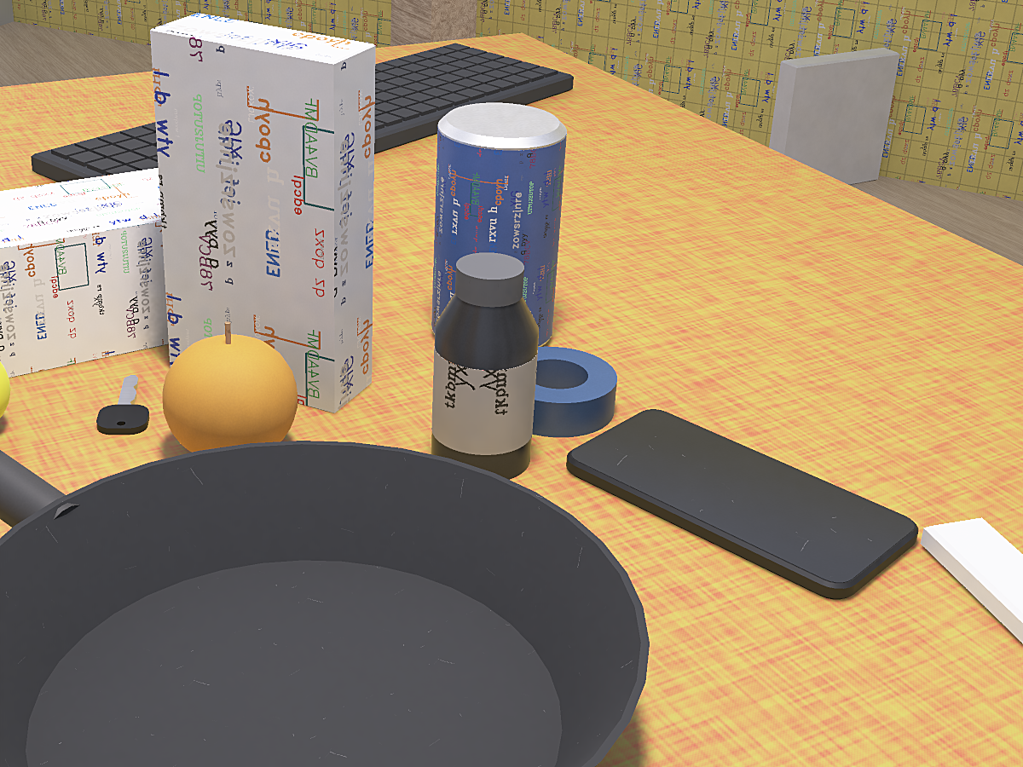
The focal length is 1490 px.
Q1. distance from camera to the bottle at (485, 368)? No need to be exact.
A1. 0.65m

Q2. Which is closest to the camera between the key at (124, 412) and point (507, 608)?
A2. point (507, 608)

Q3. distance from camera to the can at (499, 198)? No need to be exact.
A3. 0.74m

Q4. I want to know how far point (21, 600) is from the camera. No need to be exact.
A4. 0.54m

